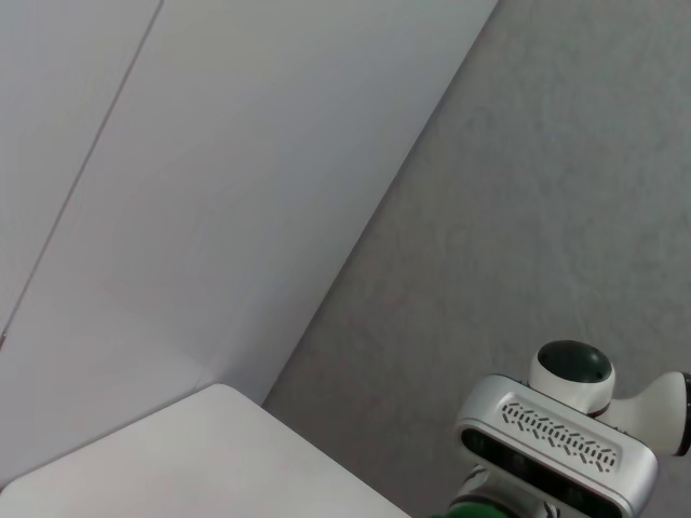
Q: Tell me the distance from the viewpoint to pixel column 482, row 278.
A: 109.4 cm.
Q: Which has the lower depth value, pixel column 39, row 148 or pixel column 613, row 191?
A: Pixel column 39, row 148.
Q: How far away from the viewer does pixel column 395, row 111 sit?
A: 88.9 cm.
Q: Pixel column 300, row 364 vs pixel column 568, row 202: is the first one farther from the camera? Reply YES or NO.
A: YES.
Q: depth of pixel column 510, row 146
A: 104.9 cm.
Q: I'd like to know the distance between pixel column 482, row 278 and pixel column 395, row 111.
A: 34.9 cm.
